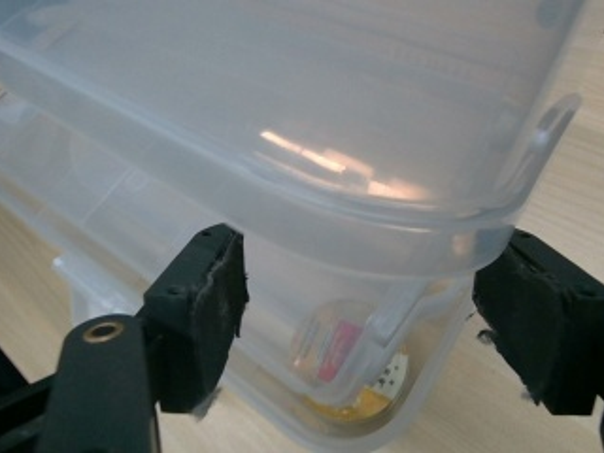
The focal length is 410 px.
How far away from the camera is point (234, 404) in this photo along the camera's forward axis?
26.2 centimetres

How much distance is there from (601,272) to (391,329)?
140 mm

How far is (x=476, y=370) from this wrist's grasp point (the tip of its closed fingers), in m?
0.176

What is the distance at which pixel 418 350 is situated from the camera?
253 millimetres

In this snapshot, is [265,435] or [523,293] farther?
[265,435]

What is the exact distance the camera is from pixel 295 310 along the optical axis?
11.14 inches

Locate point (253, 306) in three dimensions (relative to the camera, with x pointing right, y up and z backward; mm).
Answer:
(-33, -56, -290)

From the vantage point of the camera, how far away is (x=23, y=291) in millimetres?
339

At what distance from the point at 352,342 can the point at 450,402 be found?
0.068 metres

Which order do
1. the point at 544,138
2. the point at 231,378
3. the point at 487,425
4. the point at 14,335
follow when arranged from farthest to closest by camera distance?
the point at 14,335
the point at 544,138
the point at 231,378
the point at 487,425

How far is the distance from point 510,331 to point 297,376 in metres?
0.198

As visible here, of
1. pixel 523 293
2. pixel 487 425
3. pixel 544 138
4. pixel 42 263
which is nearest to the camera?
pixel 523 293

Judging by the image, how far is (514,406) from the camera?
0.746 feet

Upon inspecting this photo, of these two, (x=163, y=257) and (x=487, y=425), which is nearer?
(x=487, y=425)

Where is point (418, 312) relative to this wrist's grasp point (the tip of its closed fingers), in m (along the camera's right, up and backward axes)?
(0.060, -0.049, -0.151)

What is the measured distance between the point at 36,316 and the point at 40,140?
0.192 meters

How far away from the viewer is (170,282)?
0.249 ft

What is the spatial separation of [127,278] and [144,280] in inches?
0.59

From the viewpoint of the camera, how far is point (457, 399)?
0.772 feet

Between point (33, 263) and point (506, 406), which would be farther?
point (33, 263)

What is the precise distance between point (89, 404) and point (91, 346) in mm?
13

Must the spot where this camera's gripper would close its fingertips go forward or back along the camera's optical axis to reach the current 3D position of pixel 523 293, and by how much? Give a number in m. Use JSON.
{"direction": "back", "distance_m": 0.032}

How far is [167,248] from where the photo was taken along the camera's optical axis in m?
0.331

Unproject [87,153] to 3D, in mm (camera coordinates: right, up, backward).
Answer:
(-202, 69, -399)

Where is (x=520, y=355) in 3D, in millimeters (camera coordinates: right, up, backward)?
(44, -26, -80)

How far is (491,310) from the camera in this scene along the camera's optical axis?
0.301ft

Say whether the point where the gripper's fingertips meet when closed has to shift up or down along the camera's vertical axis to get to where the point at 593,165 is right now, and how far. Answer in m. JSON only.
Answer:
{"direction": "up", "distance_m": 0.052}
